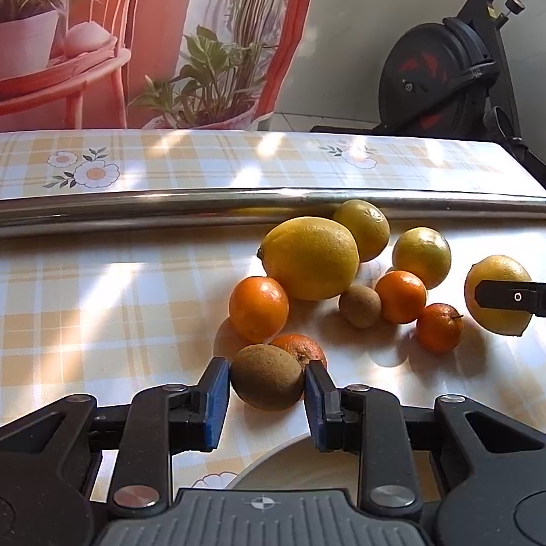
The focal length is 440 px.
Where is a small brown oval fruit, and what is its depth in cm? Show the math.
Position in the image: (267, 377)
Edge pixels: (266, 345), (266, 410)
Apparent size = 410 - 345 = 65 px
Real size ≈ 2.3 cm
Distance from the camera = focal length * real size / apparent size = 440 * 2.3 / 65 = 15.6 cm
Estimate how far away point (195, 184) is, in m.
0.360
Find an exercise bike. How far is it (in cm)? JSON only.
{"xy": [445, 83], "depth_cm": 112.4}
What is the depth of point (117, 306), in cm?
26.0
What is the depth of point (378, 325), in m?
0.297
